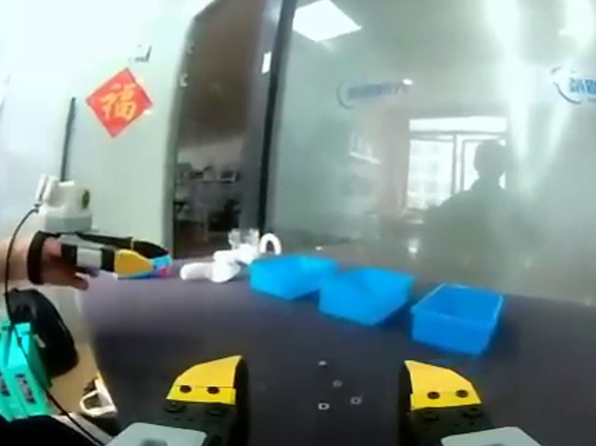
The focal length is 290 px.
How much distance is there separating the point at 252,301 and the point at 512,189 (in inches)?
24.29

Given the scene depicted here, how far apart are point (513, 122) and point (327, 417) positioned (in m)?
0.705

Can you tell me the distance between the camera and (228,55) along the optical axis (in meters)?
1.376

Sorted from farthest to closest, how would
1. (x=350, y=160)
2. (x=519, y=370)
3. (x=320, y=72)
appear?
(x=320, y=72) → (x=350, y=160) → (x=519, y=370)

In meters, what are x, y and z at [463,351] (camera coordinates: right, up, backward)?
(0.215, -0.171, -0.315)

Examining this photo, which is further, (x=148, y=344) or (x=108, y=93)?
(x=108, y=93)

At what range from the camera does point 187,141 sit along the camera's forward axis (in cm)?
166.8

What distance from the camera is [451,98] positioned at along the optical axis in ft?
2.064

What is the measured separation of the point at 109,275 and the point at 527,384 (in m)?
0.787

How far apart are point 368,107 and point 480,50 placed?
1.219ft

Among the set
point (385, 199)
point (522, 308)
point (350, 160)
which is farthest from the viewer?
point (350, 160)

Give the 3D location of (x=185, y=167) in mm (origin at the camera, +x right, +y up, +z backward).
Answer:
(-690, 336, -1687)

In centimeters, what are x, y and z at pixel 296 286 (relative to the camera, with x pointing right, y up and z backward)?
(-0.4, -12.1, -54.9)

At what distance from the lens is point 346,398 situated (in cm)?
24.8

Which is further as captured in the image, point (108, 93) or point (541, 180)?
point (108, 93)

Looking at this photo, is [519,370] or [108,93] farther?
[108,93]

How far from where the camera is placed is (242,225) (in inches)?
43.91

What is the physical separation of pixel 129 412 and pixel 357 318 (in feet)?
1.154

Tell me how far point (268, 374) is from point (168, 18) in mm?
2098

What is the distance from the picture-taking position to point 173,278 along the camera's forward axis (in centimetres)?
61.7

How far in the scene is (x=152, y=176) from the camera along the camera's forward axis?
5.439ft

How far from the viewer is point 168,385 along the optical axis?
244 mm

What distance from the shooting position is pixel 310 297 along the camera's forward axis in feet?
1.837
